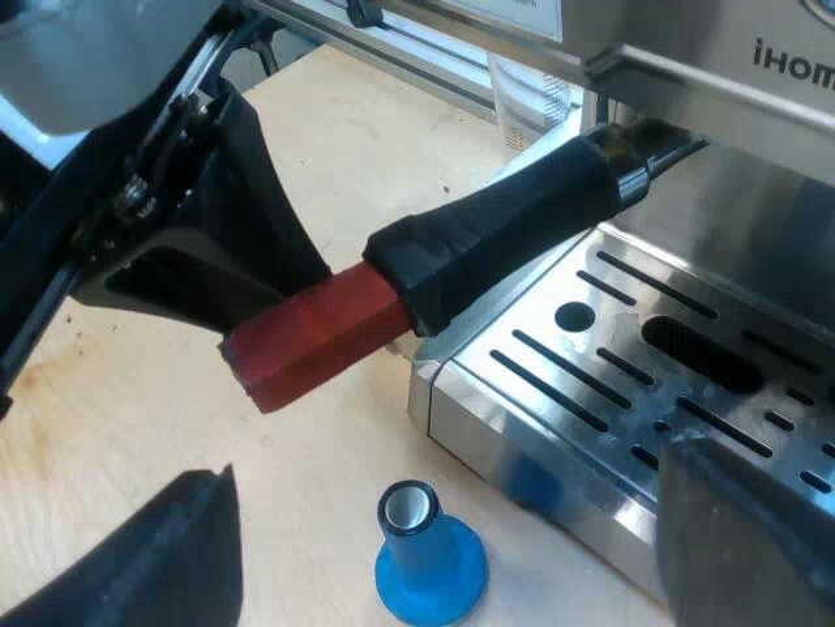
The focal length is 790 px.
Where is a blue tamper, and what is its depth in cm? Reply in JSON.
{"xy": [424, 554], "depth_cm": 31.9}
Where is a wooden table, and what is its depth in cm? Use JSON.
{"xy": [155, 419], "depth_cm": 45.0}
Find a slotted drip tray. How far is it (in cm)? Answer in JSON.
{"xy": [680, 378], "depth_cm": 34.5}
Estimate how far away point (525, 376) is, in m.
0.36
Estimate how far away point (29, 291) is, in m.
0.17
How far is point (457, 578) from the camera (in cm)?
34.4
